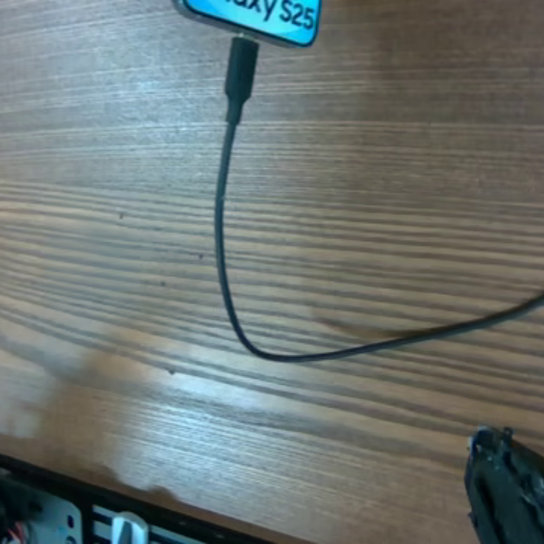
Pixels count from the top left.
Input: Measure how far the phone is from the gripper's fingertips. Tell me briefly.
Output: About 17.7 cm straight-line.
